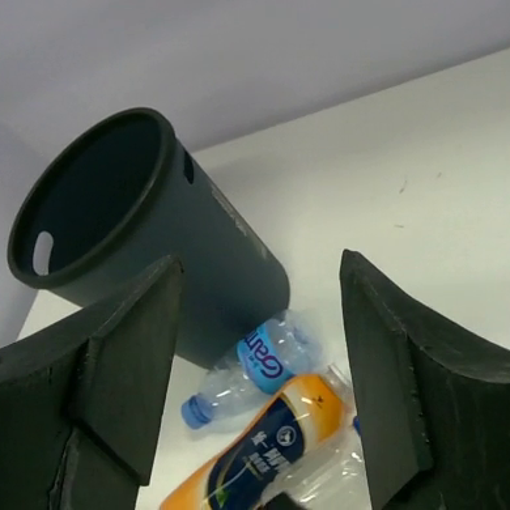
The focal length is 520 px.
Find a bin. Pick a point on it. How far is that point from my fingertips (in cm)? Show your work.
Where the fingertips would meet: at (260, 266), depth ≈ 14.9 cm
Bin: at (139, 228), depth ≈ 40.8 cm
Forward = object depth - fingertip depth = 40.8 - 14.9 = 25.9 cm
Right of the fingertips ≈ -10.5 cm
Down from the fingertips ≈ 0.3 cm
Distance = √(forward² + right² + down²) = √(25.9² + (-10.5)² + 0.3²) = 27.9 cm
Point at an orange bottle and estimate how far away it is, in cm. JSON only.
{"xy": [264, 451], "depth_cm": 43.6}
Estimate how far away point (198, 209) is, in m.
0.463
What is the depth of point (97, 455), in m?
0.079
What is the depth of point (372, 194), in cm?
62.5
